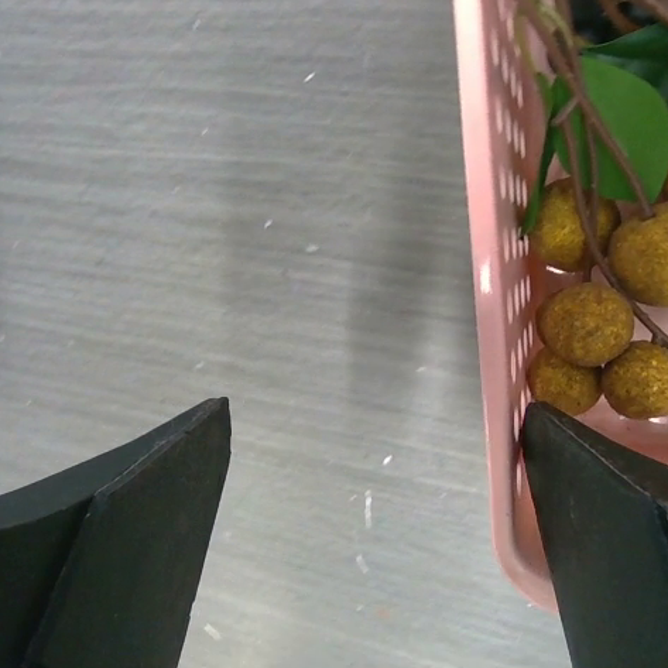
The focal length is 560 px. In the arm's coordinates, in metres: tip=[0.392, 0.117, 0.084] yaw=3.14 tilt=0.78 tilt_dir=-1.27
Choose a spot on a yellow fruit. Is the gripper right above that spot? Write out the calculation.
Yellow fruit: at (667, 254)
Where the gripper would land: (429, 367)
Gap right in the picture ≈ 0.074 m
Gap up in the picture ≈ 0.041 m
Picture right, in the arm's axes = (cos(yaw), sin(yaw)) = (cos(3.14), sin(3.14)) = (-1.000, 0.002)
Picture up, in the arm's axes = (-sin(yaw), cos(yaw)) = (-0.002, -1.000)
Move = gap right · picture right + gap up · picture up = 0.074 · (-1.000, 0.002) + 0.041 · (-0.002, -1.000) = (-0.074, -0.041) m
Goal = tip + move = (0.392, 0.117) + (-0.074, -0.041) = (0.318, 0.076) m
Length of the move = √((-0.074)² + (-0.041)²) = 0.085 m
Lined up (within 0.02 m)? 0.085 ≥ 0.02, so no
